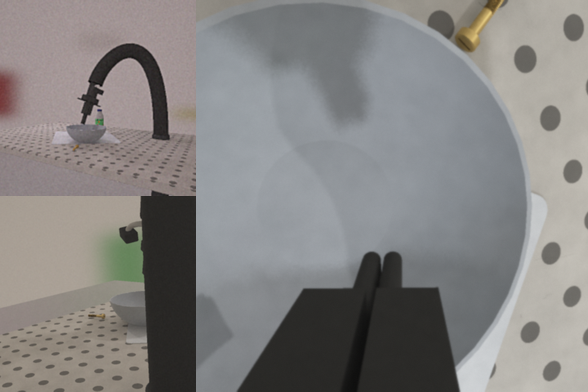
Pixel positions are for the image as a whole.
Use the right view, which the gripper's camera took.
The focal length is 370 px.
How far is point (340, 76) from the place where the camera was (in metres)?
0.20

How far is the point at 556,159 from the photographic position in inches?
10.74

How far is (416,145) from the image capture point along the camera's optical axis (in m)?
0.22

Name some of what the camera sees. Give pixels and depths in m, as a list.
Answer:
- bowl (323,178): 0.221 m
- bolt (470,34): 0.223 m

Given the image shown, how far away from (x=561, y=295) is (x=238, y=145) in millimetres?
260

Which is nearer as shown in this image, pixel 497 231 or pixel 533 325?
pixel 497 231

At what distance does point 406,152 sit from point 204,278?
0.419 feet

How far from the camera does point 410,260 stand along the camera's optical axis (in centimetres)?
23.6

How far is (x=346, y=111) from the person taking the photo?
21.3cm

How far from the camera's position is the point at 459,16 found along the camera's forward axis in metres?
0.23

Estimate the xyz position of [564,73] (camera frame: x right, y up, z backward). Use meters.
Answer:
(0.125, 0.089, -0.263)

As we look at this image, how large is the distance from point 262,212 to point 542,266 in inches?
8.19

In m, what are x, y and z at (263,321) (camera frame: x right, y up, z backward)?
(-0.070, -0.068, -0.208)

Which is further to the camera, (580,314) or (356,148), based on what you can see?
(580,314)

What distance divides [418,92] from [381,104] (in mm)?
23

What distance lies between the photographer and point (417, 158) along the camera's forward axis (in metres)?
0.23

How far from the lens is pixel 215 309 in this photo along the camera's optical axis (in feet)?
0.64
